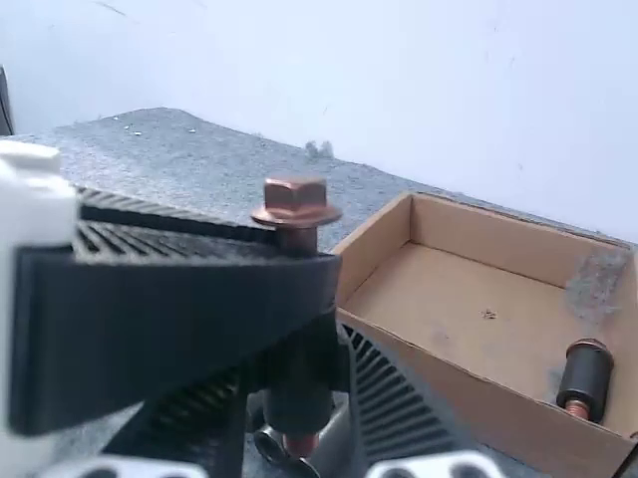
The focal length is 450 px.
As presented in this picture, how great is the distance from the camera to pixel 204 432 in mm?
85

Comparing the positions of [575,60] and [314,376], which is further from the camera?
[575,60]

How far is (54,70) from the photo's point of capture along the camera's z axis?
783mm

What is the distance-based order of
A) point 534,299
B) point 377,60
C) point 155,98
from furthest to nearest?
point 155,98 > point 377,60 > point 534,299

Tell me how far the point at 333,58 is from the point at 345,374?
43.6 cm

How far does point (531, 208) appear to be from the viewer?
0.436 meters

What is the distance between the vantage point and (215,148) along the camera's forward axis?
581 millimetres

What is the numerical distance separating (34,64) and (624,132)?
904mm

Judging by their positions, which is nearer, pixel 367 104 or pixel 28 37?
pixel 367 104

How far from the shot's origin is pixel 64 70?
768mm

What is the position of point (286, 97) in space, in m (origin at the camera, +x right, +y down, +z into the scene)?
(-0.033, -0.167, 0.543)

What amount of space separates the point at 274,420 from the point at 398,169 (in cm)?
41.0

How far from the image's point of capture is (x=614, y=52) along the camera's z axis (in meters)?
0.350

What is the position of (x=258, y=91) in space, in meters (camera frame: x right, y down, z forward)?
(-0.069, -0.181, 0.563)

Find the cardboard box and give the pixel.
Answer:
[449,382]

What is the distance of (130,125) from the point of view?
2.163 feet

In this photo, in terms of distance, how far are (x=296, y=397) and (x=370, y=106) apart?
417 mm

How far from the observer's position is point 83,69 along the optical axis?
0.737m
